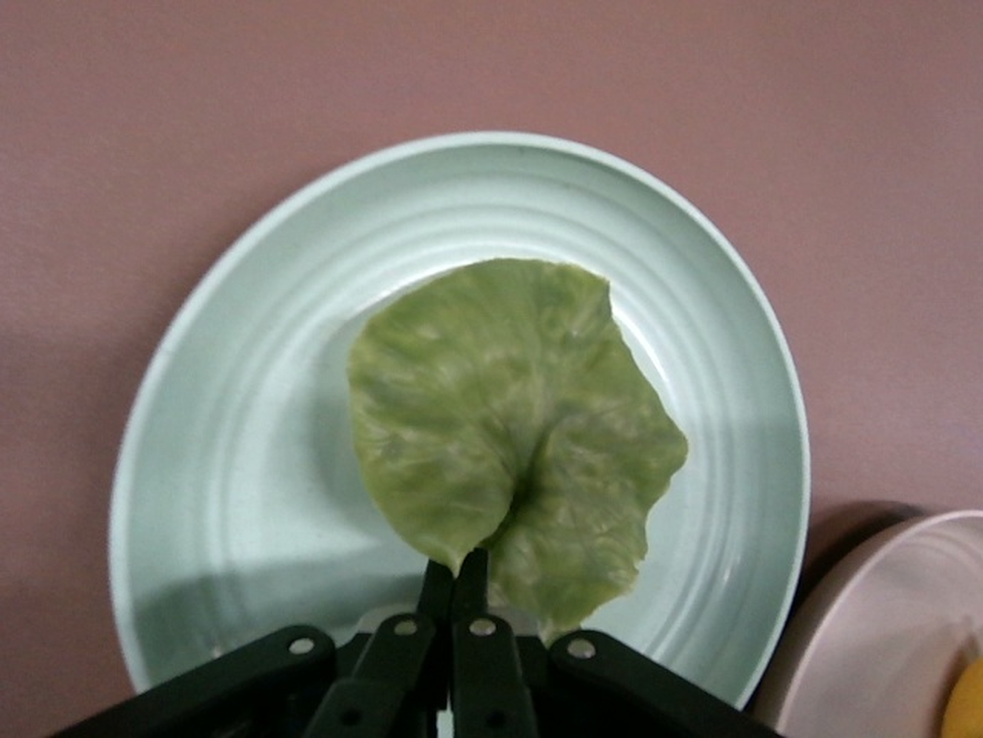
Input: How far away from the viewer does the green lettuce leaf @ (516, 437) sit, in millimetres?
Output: About 156 millimetres
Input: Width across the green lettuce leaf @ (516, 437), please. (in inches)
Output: About 3.1 inches
